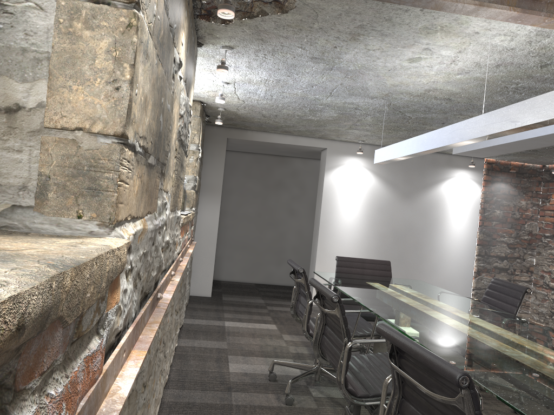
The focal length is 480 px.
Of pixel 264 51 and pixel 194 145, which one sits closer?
pixel 264 51

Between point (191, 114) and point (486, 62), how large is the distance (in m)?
1.75

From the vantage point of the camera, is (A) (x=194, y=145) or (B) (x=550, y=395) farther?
(A) (x=194, y=145)

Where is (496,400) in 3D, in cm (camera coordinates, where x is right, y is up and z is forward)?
(154, -135, 335)

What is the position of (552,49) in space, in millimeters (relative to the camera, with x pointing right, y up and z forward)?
(1439, 828, 2510)

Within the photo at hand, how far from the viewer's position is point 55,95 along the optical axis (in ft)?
3.19

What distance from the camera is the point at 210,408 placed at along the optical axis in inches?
108

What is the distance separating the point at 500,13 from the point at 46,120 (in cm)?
181

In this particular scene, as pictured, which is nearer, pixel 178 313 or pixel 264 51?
pixel 264 51

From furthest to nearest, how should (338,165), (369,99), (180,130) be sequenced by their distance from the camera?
1. (338,165)
2. (369,99)
3. (180,130)

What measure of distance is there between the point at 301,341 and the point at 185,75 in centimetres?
283

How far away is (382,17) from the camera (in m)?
2.33

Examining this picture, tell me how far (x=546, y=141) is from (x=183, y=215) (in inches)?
128

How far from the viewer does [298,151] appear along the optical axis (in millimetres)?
6806

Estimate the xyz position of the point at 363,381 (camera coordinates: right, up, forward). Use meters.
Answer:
(0.40, -0.79, 2.19)

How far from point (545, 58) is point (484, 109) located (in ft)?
4.19

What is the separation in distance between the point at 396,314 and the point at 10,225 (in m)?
1.89

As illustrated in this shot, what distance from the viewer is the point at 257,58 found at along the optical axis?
3.16 m

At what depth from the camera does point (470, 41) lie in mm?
2510

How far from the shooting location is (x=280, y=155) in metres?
7.48

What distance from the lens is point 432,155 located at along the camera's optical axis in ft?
21.0

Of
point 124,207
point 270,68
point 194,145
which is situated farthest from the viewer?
point 194,145

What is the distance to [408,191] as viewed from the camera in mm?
6355
